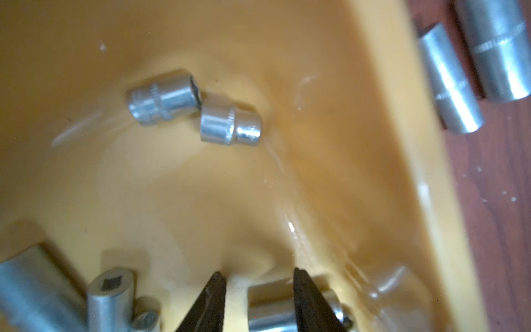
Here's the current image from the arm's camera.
alignment offset from the tool axis to the silver socket @ x=456, y=103 (cm; positive means right and down) ... [8.7, -7.5]
